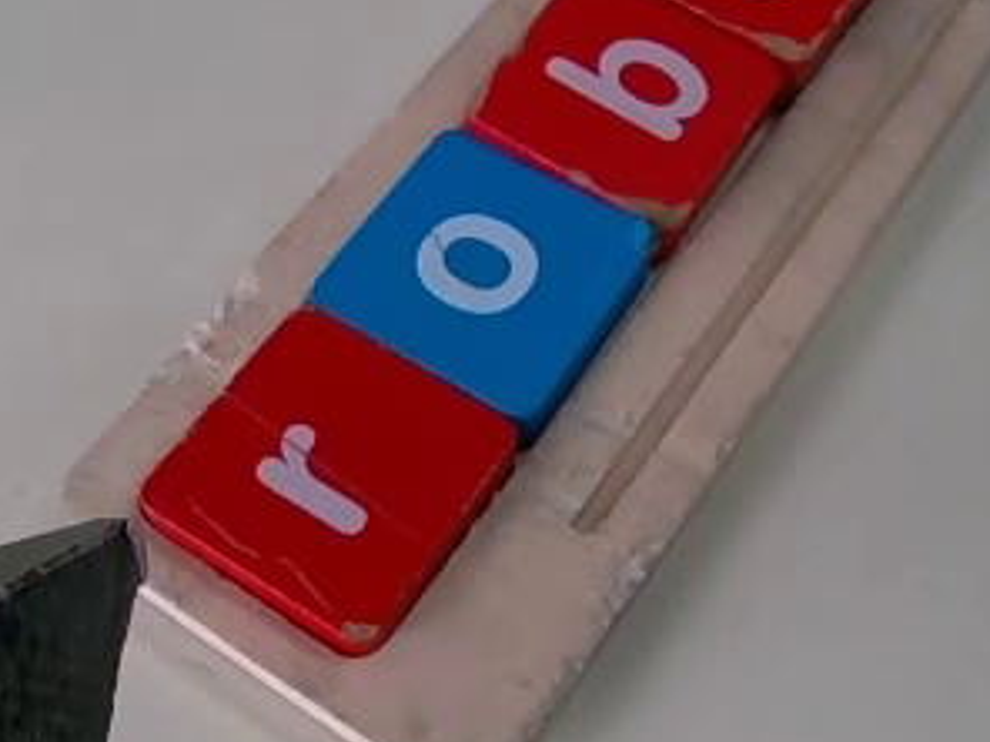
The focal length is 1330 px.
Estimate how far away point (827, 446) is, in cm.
16.6
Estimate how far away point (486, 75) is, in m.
0.178
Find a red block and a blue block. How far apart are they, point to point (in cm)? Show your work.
Red block: at (336, 472), depth ~ 14.8 cm
Blue block: at (486, 272), depth ~ 15.9 cm
Gap across the image ~ 3.0 cm
Depth gap = 15.9 - 14.8 = 1.1 cm
Distance = sqrt(gap across the image**2 + depth gap**2) = sqrt(3.0**2 + 1.1**2) = 3.2 cm
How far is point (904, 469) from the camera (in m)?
0.165
